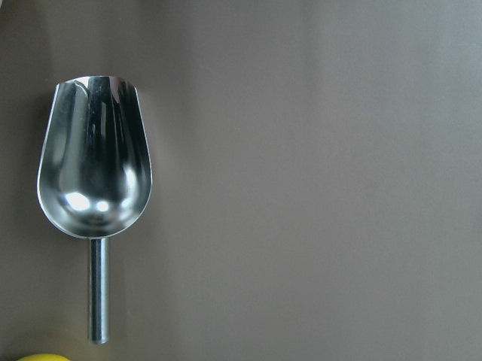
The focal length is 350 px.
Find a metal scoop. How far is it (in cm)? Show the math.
Location: (93, 172)
Opposite edges: (39, 199), (140, 216)
Size in pixels = √((140 - 39)² + (216 - 199)²) = 102 px
Physical size ≈ 8.7 cm
Depth = focal length × physical size / size in pixels = 350 × 8.7 / 102 = 29.9 cm
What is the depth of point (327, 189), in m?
0.37
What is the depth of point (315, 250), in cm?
37.9
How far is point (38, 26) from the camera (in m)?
0.32
